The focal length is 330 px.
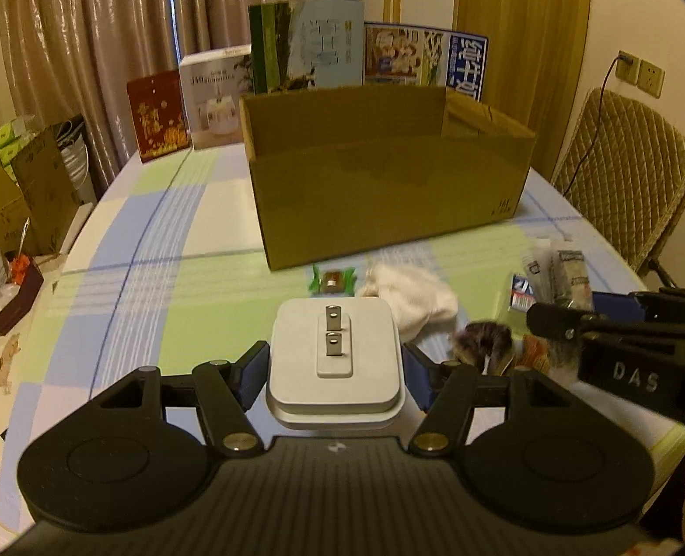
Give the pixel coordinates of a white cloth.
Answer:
(414,298)

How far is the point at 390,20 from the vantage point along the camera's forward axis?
2.698ft

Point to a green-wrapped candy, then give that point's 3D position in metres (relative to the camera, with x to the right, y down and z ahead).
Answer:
(333, 279), at (-0.008, 0.002, 0.318)

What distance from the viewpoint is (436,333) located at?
0.940 ft

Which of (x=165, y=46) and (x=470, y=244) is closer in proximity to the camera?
(x=470, y=244)

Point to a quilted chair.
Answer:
[624, 175]

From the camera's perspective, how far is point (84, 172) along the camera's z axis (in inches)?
43.05

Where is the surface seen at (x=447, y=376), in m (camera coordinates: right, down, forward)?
(0.034, 0.032, 0.100)

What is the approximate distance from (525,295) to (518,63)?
767 mm

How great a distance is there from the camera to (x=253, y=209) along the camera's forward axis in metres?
0.423

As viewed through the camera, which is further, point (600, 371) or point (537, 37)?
point (537, 37)

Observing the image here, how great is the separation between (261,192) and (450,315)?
0.193 meters

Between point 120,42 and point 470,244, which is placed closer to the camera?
point 470,244

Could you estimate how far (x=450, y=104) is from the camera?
18.03 inches

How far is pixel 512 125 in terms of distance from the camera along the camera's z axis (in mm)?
350

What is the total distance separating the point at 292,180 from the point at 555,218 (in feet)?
1.329

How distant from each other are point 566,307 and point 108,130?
1766 mm

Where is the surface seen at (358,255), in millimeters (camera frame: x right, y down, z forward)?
(17, -26, 363)

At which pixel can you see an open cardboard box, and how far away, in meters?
(388,175), 0.297 meters

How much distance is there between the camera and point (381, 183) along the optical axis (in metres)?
0.303

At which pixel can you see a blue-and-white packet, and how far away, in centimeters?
[521,293], 27.9 centimeters

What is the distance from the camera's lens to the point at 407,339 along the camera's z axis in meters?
0.260

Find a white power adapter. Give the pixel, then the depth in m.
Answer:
(333, 363), 0.130 m
